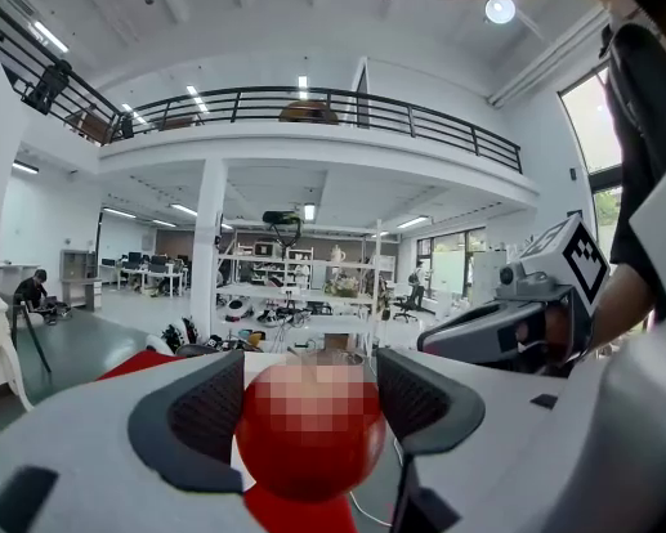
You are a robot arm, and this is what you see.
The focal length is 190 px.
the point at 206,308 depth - 202.6 cm.
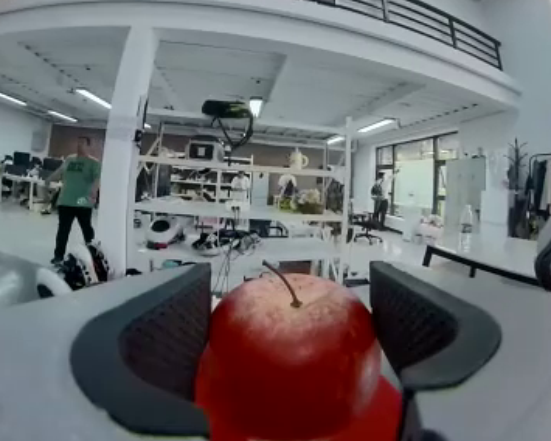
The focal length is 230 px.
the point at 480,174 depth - 318.4 cm.
